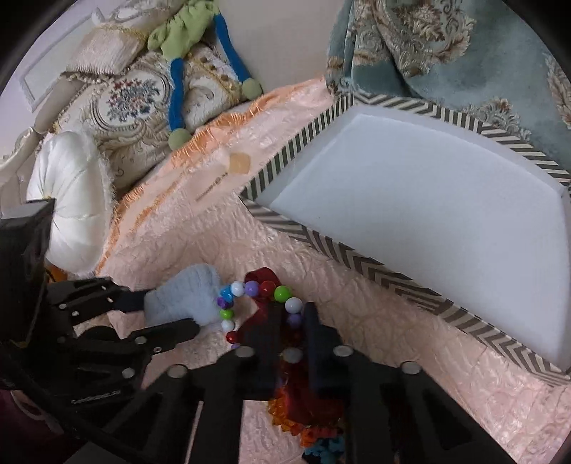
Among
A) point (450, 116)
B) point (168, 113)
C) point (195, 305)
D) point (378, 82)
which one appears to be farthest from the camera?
point (168, 113)

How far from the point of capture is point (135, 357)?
0.315 ft

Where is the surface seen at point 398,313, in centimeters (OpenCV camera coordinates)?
(7.3, 4.0, 12.9)

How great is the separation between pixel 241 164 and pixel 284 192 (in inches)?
4.63

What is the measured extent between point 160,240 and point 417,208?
10.06 inches

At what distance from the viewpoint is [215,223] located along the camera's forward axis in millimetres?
201

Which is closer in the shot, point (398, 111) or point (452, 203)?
point (452, 203)

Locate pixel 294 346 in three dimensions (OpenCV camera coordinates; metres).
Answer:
(0.004, 0.051, 0.112)

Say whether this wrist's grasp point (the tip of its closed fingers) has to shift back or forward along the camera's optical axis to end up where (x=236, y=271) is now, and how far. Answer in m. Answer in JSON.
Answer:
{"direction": "forward", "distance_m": 0.059}

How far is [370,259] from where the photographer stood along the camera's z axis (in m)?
0.118

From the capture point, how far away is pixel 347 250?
0.129 metres

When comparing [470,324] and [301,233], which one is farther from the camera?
[301,233]

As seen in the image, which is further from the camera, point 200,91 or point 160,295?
point 200,91

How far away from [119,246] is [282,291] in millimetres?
332

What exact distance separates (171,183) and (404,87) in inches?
17.28

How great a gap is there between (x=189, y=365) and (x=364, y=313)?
142mm

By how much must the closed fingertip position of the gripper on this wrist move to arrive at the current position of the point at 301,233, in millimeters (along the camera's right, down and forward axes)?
(9, -51, 30)

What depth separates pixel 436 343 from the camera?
10.9 centimetres

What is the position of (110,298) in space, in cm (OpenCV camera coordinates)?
(-14.6, 3.7, 13.5)

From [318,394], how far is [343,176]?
0.196 meters

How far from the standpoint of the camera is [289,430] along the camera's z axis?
0.347 feet

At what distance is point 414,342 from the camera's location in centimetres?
11.5

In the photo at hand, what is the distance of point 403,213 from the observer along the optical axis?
0.536 feet

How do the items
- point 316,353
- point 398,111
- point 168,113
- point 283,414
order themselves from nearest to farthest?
point 316,353
point 283,414
point 398,111
point 168,113

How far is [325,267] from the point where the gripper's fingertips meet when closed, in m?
0.051

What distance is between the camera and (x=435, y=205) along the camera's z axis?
0.511ft

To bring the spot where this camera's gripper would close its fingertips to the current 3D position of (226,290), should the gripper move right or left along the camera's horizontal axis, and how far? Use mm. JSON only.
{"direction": "left", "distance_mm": 38}
